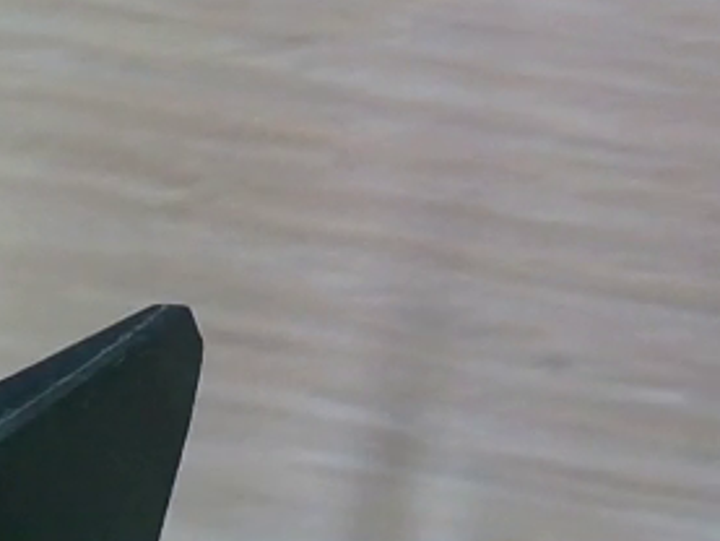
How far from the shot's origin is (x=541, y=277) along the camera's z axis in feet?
1.132

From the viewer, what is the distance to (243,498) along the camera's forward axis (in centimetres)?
34.3

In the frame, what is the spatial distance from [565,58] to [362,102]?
75mm

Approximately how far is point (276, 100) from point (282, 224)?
47mm

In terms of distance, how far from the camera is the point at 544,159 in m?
0.354

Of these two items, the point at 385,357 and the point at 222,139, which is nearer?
the point at 385,357

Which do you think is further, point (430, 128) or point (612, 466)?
point (430, 128)

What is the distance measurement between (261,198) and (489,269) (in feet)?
0.277

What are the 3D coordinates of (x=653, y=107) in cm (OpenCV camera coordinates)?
(10.5, -5.8, 35.3)

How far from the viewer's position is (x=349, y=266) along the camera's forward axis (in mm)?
356

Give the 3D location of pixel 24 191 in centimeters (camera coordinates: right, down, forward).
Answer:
(-11.8, -2.9, 37.9)

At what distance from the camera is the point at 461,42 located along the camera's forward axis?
1.210ft

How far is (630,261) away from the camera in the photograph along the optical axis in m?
0.342

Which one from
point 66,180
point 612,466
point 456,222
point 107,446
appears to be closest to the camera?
point 107,446

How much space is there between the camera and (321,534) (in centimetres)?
33.7

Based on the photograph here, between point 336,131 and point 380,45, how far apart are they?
0.037 meters

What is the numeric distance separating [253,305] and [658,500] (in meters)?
0.150

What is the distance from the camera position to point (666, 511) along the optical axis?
1.055 ft

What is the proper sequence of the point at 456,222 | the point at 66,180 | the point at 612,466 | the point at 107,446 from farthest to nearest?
1. the point at 66,180
2. the point at 456,222
3. the point at 612,466
4. the point at 107,446

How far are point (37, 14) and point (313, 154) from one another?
121 mm

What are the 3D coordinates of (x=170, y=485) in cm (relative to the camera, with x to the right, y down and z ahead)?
(-2.6, 3.0, 14.9)

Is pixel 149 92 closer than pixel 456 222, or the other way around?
pixel 456 222

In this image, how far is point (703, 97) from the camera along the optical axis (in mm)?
351
